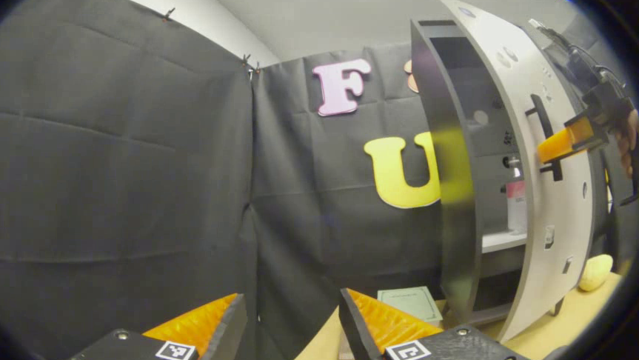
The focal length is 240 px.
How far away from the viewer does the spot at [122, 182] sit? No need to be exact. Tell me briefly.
Depth: 488 mm.
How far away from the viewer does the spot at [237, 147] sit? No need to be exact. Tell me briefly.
Depth: 1036 mm.
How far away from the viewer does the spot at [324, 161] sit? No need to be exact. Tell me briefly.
Depth: 1035 mm.
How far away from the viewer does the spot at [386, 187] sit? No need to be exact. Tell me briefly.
Depth: 930 mm.
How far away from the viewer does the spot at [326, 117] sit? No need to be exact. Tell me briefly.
Depth: 1081 mm.
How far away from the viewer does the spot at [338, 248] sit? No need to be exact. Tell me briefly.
Depth: 955 mm.
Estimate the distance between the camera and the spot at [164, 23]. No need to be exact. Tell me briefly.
Estimated at 613 mm.
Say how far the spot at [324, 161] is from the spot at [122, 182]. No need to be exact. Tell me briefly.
My estimate is 793 mm.
